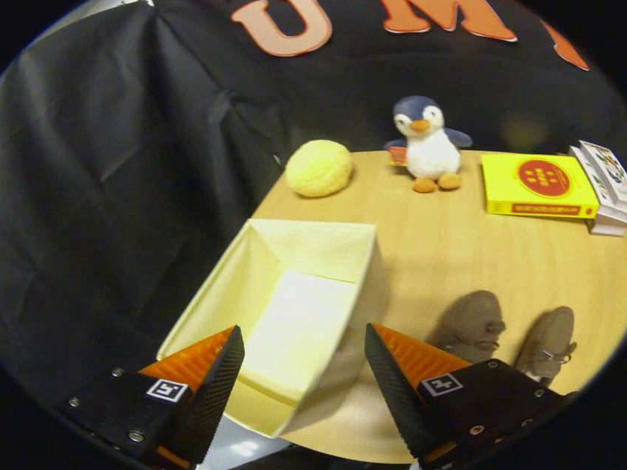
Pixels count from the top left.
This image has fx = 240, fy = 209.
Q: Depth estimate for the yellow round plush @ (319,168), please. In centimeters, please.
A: 52.5 cm
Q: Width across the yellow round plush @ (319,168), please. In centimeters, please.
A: 16.0 cm
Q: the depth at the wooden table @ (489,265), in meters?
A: 0.311 m
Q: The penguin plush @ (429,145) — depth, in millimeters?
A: 417 mm
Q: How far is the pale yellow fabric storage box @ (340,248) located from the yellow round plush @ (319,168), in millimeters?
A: 288 mm
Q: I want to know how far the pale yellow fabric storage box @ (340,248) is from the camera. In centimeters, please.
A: 30.2 cm
